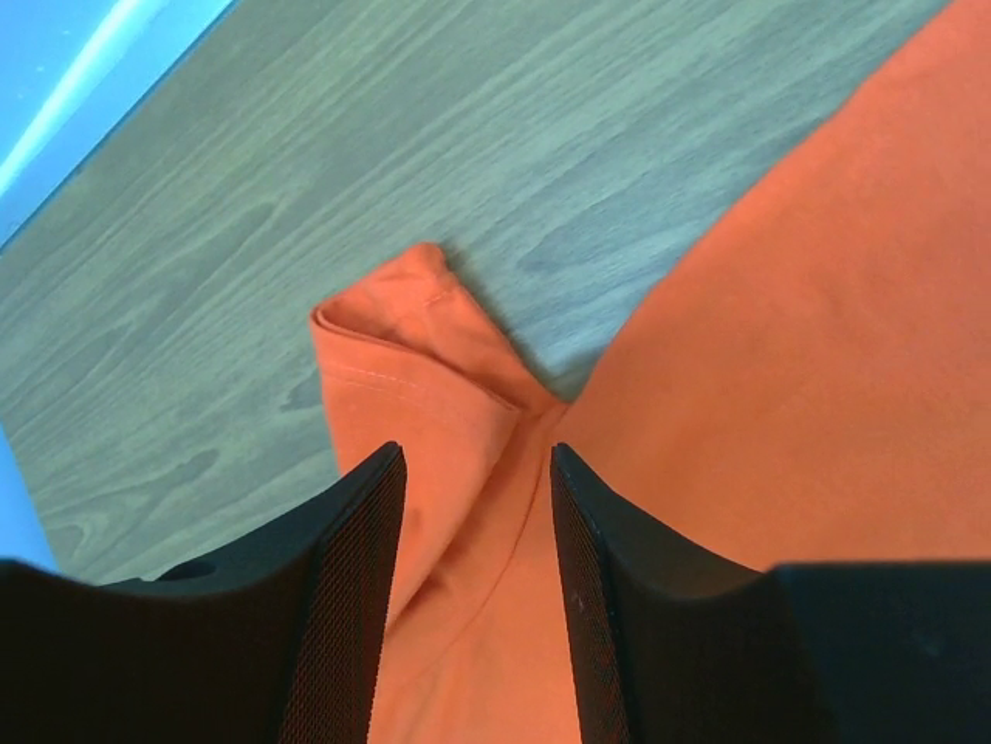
the fabric located at (790,403) sideways correction ... 8 cm right
